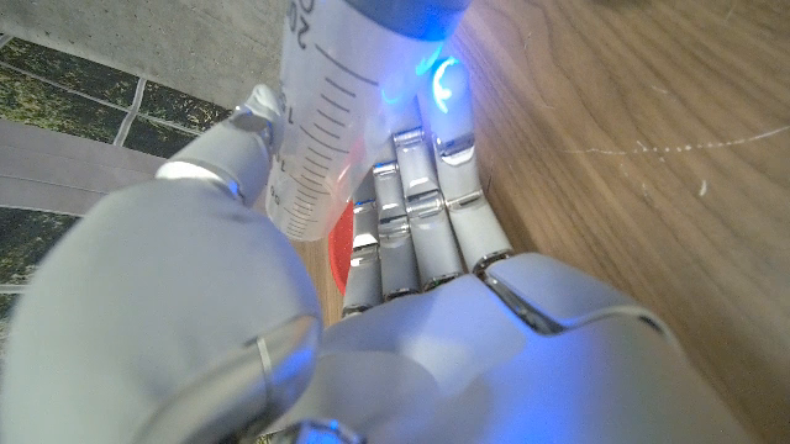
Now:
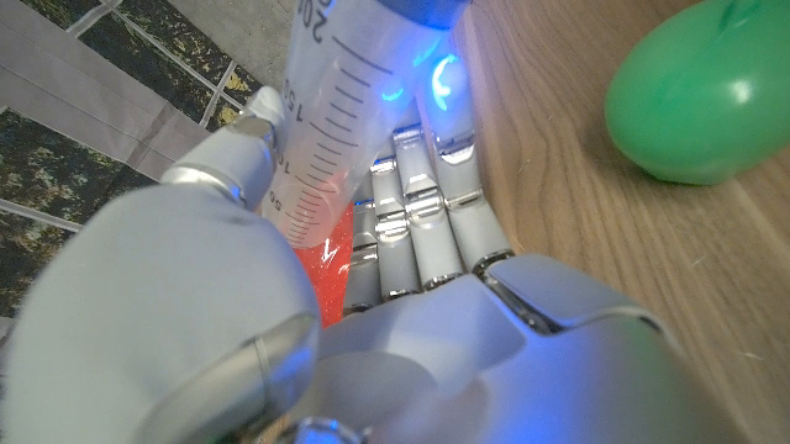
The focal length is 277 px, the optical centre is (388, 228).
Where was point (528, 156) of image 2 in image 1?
[528, 29]
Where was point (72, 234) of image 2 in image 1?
hidden
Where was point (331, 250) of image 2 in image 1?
hidden
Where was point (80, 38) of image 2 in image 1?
[125, 146]
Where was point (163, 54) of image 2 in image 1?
[185, 132]
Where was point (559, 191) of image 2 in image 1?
[569, 40]
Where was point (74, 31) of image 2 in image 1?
[118, 142]
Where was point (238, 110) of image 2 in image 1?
hidden
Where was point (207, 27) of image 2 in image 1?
[207, 95]
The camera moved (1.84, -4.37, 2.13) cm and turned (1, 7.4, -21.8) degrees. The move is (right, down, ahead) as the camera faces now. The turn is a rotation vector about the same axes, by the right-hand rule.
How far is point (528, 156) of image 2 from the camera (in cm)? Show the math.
In image 1: (528, 29)
Lens distortion: small, but non-square pixels can throw off triangulation
Depth by eye ≈ 22.0 cm
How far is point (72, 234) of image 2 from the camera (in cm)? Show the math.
In image 1: hidden, so can't triangulate
Depth by eye ≈ 37.6 cm
